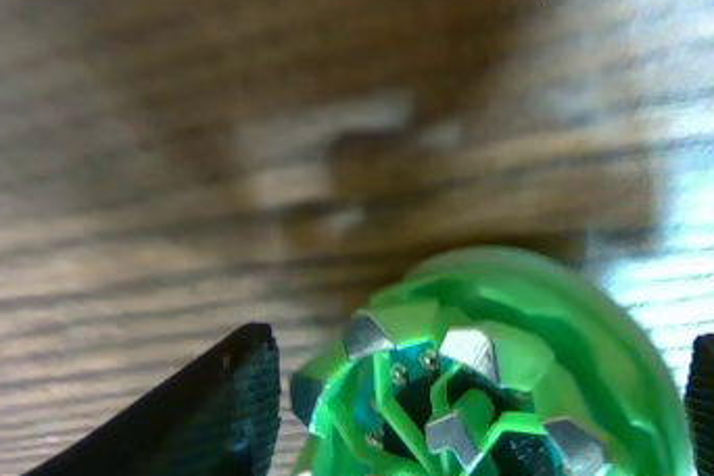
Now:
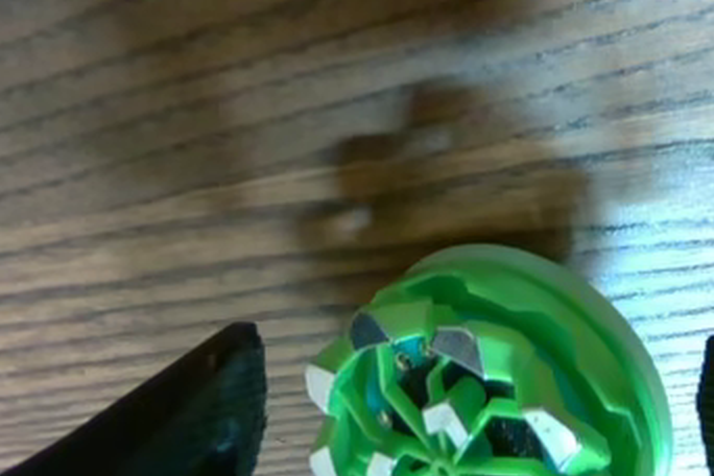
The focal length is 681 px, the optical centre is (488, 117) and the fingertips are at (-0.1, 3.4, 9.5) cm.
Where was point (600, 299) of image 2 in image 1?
[614, 307]
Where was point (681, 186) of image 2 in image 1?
[695, 188]
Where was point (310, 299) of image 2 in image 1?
[292, 309]
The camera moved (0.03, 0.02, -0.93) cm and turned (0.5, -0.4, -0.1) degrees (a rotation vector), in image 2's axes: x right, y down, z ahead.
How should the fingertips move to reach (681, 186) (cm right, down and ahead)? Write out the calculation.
In image 1: (695, 188)
Lens distortion: small
With the camera's turn undone = (695, 188) rotated by (-0.5, 0.4, 0.1) degrees = (700, 195)
Disparity in x = 700 - 681 = 19 px
Pixels from centre = 700 - 488 = 212 px
Depth = (focal length * move right - pixels from centre * move ahead) / disparity = (681 * 0.03 - 212 * (-0.93)) / 19 = (20.43 - (-197.16)) / 19 = 217.59 / 19 = 11.5 cm
Right of the camera = (x - centre x) * depth / focal length = (681 - 488) * 11.5 / 681 = 3.3 cm
Down from the camera = (y - centre y) * depth / focal length = (186 - 117) * 11.5 / 681 = 1.2 cm
Offset = (right, down, depth) - fingertips = (3.3, 1.2, 11.5) - (-0.1, 3.4, 9.5) = (3.4, -2.2, 2.0) cm
Between the fingers? no
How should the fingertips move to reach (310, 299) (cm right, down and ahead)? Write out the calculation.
In image 1: (292, 309)
Lens distortion: small
With the camera's turn undone = (292, 309) rotated by (-0.5, 0.4, 0.1) degrees = (296, 315)
Disparity in y = 315 - 299 = 16 px
Pixels from centre = 315 - 117 = 198 px
Depth = (focal length * move down - pixels from centre * move ahead) / disparity = (681 * 0.02 - 198 * (-0.93)) / 16 = (13.62 - (-184.14)) / 16 = 197.76 / 16 = 12.4 cm
Right of the camera = (x - centre x) * depth / focal length = (310 - 488) * 12.4 / 681 = -3.2 cm
Down from the camera = (y - centre y) * depth / focal length = (299 - 117) * 12.4 / 681 = 3.3 cm
Offset = (right, down, depth) - fingertips = (-3.2, 3.3, 12.4) - (-0.1, 3.4, 9.5) = (-3.1, -0.1, 2.9) cm
Between the fingers? no
